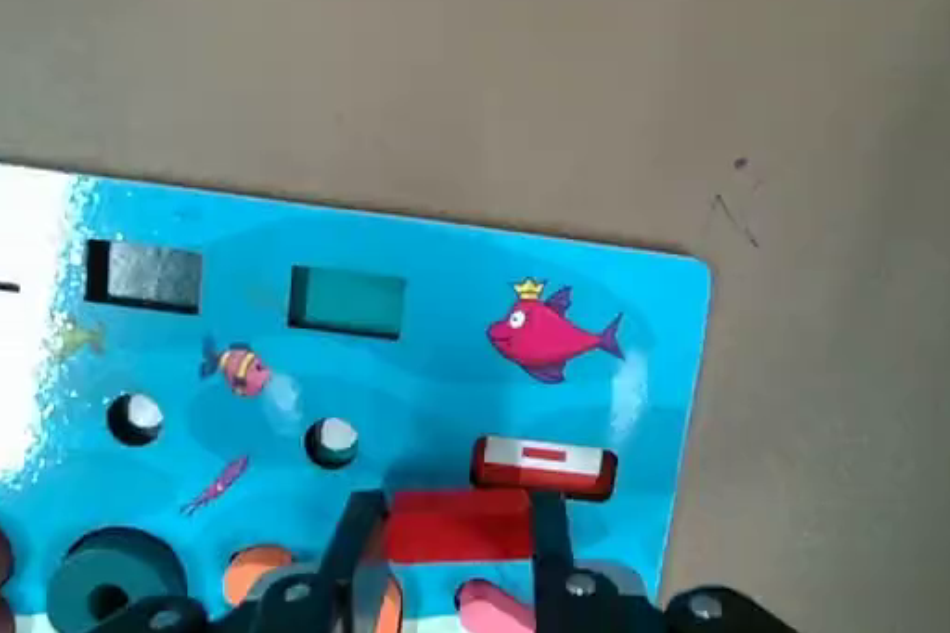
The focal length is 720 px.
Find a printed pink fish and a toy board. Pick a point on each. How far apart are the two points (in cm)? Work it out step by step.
Printed pink fish: at (245, 372), depth ≈ 17.4 cm
Toy board: at (158, 375), depth ≈ 17.3 cm
Offset in the image plane ≈ 2.1 cm
Depth offset = 17.4 - 17.3 = 0.1 cm
Straight-line distance = sqrt(offset in the image plane^2 + depth offset^2) = sqrt(2.1^2 + 0.1^2) = 2.1 cm
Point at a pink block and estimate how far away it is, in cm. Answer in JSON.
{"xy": [492, 613], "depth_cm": 17.5}
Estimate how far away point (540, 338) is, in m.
0.174
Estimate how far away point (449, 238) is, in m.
0.171
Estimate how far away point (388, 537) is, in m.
0.158
